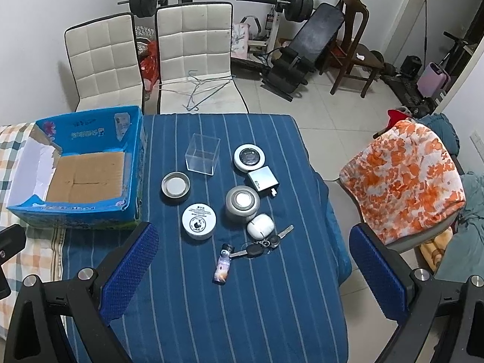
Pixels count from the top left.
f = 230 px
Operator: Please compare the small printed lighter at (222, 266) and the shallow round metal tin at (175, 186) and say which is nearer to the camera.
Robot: small printed lighter
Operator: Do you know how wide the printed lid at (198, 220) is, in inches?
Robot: 2.7
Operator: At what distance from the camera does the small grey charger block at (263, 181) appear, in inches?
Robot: 20.5
